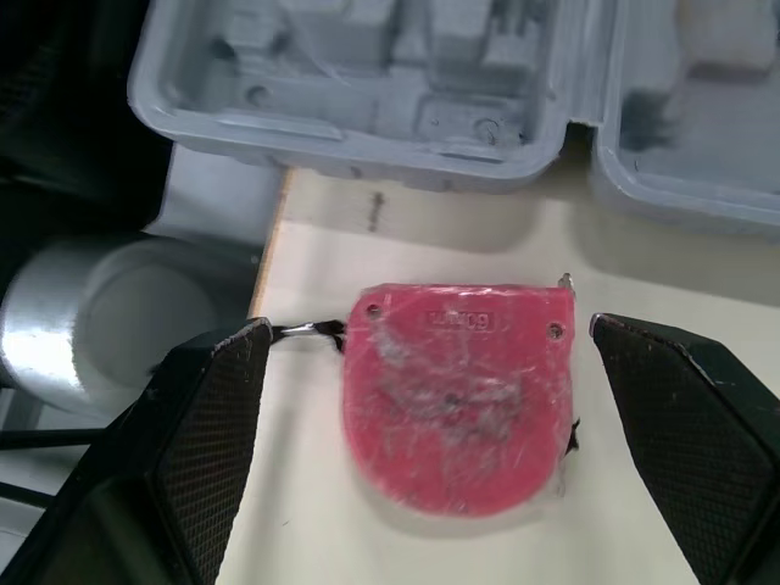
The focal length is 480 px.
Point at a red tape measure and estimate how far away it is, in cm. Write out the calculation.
Location: (457, 396)
Edge pixels: (456, 515), (458, 285)
Size in pixels = √((458 - 456)² + (515 - 285)²) = 230 px
Real size ≈ 5.5 cm
Distance = focal length · real size / size in pixels = 480 · 5.5 / 230 = 11.5 cm
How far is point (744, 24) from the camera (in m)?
0.13
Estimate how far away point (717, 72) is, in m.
0.12
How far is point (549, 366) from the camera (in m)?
0.11
